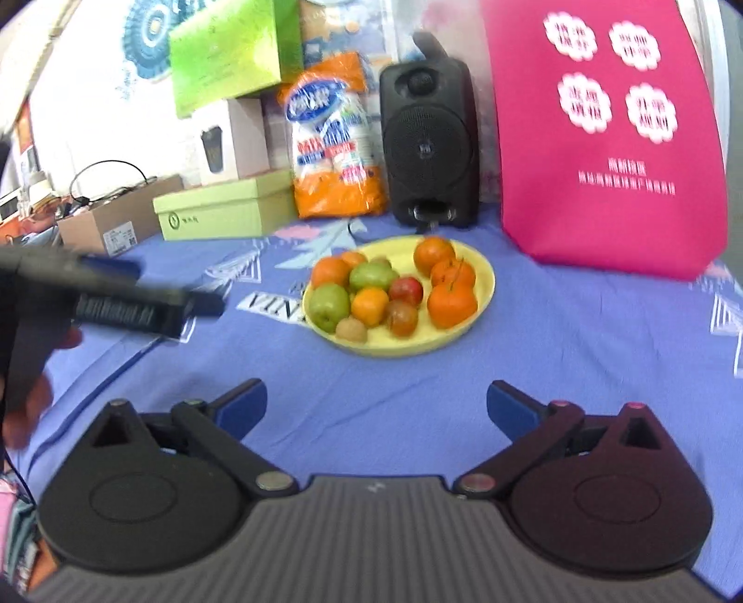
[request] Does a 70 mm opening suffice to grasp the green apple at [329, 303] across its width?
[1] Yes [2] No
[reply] 1
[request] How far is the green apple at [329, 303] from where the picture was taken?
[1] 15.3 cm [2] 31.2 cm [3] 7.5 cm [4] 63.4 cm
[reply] 2
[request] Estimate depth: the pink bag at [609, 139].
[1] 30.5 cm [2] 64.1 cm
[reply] 1
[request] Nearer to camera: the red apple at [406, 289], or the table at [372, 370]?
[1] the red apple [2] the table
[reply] 2
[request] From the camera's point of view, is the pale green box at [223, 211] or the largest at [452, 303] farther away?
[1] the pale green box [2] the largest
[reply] 1
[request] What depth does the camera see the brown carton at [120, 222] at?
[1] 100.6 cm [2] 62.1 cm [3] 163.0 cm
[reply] 2
